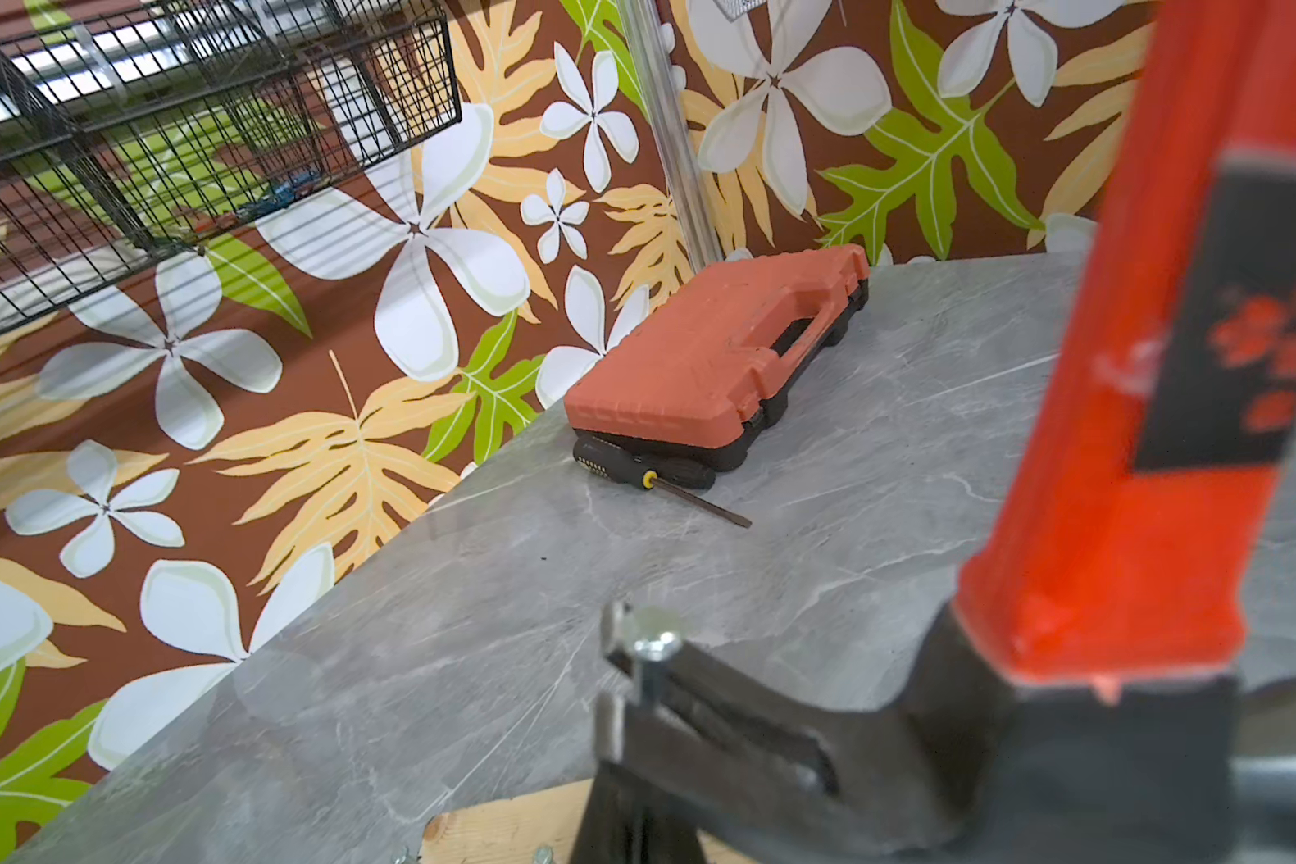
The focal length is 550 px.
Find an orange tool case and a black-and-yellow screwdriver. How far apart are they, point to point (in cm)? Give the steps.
Orange tool case: pixel (687, 391), depth: about 43.0 cm
Black-and-yellow screwdriver: pixel (605, 459), depth: about 47.0 cm
Gap in the image plane: about 8.1 cm
Depth gap = 47.0 - 43.0 = 4.0 cm
Straight-line distance = sqrt(gap in the image plane^2 + depth gap^2) = sqrt(8.1^2 + 4.0^2) = 9.0 cm
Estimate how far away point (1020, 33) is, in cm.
47.3
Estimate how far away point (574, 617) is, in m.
0.376
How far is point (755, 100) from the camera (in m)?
0.657
